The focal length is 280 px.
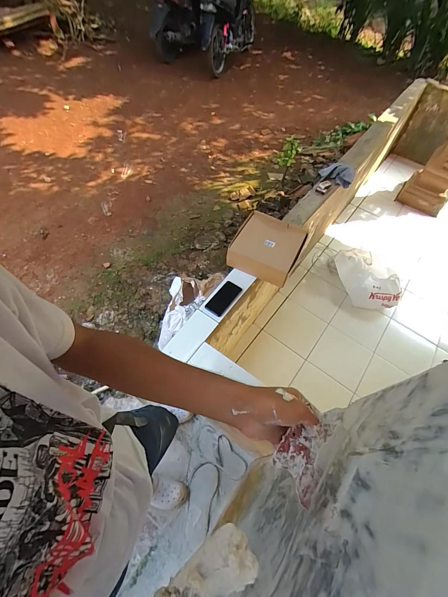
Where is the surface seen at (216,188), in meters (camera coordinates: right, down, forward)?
(-0.071, -1.081, 2.706)

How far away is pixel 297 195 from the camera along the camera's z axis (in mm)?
2591

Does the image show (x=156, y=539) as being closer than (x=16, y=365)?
No

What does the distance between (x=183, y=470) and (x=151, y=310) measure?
0.931 metres

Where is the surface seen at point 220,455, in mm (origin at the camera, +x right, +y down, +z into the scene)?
(-16, 747, 1308)

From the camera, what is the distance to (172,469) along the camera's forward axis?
127.6 cm

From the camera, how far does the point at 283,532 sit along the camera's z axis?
19.98 inches

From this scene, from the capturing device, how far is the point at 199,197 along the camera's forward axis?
258.9 cm

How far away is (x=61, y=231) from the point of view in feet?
7.514

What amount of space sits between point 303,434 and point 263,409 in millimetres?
95

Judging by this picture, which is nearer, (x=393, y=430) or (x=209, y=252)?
(x=393, y=430)

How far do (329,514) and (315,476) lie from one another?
0.207 feet

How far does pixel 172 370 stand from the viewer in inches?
14.74

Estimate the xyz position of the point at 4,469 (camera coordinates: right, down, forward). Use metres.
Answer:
(-0.191, 0.149, 0.240)

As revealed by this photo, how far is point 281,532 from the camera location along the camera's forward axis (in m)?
0.515

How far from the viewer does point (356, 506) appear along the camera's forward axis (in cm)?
34.5

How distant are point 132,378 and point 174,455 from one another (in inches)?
44.29

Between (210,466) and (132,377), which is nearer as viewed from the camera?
(132,377)

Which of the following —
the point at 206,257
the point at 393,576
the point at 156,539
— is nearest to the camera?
the point at 393,576

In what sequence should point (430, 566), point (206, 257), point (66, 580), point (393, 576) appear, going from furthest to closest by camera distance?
point (206, 257), point (66, 580), point (393, 576), point (430, 566)

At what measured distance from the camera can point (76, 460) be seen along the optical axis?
35.7 cm

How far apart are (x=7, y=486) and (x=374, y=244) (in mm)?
2321

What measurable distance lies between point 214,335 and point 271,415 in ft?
2.289
